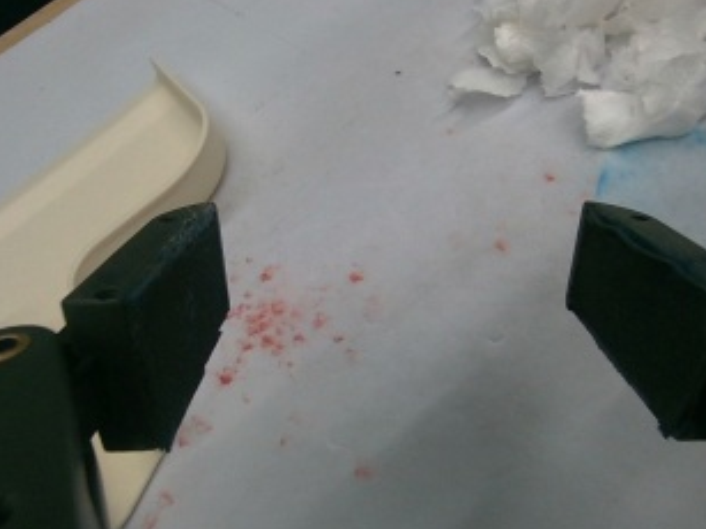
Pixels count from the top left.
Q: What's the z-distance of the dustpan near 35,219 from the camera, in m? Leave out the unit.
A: 0.225
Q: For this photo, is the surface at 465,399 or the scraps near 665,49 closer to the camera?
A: surface at 465,399
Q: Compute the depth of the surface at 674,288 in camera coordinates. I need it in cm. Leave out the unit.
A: 7.5
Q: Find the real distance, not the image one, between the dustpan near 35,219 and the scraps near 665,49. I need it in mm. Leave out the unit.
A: 259
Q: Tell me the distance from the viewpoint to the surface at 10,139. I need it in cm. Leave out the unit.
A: 27.6
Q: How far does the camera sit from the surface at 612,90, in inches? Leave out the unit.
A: 6.2
